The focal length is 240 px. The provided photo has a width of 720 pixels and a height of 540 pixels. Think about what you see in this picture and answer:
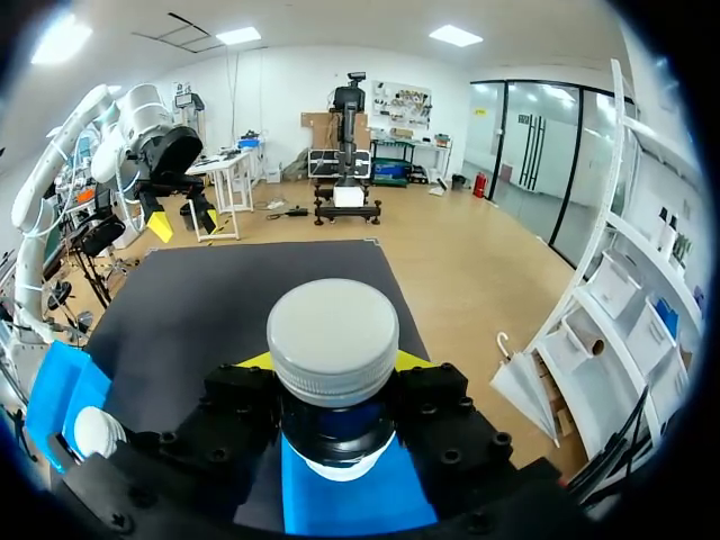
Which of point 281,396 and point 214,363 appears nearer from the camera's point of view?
point 281,396

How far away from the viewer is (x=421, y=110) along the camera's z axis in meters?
3.473

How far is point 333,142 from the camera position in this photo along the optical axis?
11.085 ft

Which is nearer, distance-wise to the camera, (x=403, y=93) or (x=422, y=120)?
(x=403, y=93)

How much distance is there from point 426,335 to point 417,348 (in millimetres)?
1069

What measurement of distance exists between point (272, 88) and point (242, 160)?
6.434ft

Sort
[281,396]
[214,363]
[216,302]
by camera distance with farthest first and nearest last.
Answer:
1. [216,302]
2. [214,363]
3. [281,396]

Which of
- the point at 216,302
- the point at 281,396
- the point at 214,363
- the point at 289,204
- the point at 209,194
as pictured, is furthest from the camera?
the point at 209,194

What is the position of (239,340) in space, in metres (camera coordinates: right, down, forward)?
(-0.177, 0.127, 0.348)

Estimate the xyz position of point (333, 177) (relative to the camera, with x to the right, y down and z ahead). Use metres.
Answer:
(-0.197, -1.260, 3.329)

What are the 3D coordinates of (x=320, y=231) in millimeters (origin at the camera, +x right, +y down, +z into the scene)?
(-262, -313, 2300)

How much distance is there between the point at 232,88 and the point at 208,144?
3.622 feet

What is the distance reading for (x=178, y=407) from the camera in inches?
8.97

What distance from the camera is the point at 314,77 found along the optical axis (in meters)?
2.998

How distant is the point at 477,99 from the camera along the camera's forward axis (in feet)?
10.257

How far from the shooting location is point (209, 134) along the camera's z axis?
10.637 feet

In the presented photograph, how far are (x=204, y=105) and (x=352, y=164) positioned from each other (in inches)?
122.79

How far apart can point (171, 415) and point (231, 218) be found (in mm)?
2646

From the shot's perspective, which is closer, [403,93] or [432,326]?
[432,326]

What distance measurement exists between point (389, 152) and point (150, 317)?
4.016m

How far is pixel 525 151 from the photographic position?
248.1 cm

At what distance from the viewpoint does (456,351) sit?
1.204 m

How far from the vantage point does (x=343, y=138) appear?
2.111 m
